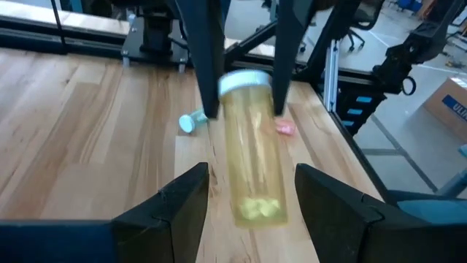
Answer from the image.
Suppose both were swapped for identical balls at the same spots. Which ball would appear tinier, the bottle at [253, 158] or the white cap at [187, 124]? The white cap.
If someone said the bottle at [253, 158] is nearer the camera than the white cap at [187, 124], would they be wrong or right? Right.
